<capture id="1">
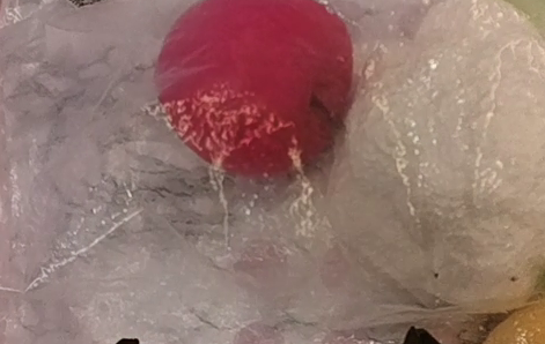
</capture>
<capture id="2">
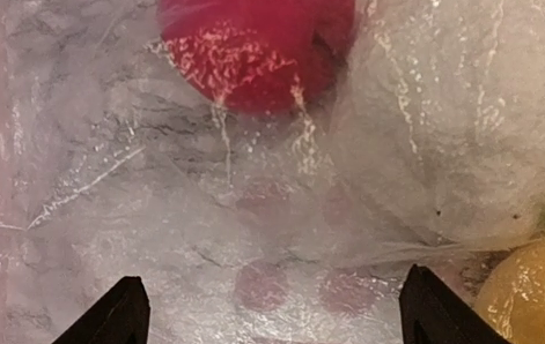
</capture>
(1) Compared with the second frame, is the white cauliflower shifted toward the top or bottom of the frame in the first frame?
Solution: bottom
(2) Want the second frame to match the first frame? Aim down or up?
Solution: up
